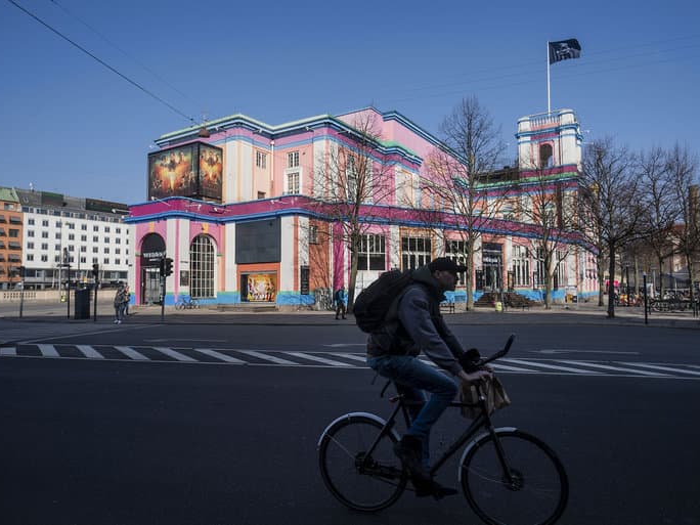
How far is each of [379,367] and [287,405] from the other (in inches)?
150

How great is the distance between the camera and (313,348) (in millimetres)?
14033

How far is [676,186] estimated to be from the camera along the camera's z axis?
35638 mm

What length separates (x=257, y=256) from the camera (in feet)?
128

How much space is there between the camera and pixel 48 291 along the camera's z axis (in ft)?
202

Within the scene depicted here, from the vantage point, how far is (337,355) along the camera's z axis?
12431 millimetres

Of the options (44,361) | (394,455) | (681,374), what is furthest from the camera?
(44,361)

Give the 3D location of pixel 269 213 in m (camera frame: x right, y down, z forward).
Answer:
(-6.24, -3.83, 38.06)

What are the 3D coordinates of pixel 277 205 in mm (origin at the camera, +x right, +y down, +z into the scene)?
(-5540, -4421, 37602)

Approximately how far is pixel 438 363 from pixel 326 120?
41.5 m

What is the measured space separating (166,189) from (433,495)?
43.1 metres

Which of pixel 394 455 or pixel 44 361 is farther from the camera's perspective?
pixel 44 361

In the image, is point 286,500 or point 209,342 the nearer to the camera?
point 286,500

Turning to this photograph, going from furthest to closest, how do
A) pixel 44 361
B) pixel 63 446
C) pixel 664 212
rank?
pixel 664 212 > pixel 44 361 > pixel 63 446

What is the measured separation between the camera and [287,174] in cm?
4606

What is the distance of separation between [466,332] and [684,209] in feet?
73.3

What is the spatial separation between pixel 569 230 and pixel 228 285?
91.0 ft

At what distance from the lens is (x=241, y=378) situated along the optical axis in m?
9.43

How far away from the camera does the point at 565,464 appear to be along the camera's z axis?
468 centimetres

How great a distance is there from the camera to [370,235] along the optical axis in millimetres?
38309

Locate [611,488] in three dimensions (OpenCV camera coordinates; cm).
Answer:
(225, 194, 410)

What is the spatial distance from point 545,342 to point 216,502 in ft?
43.8

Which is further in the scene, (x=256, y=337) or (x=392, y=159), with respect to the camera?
(x=392, y=159)
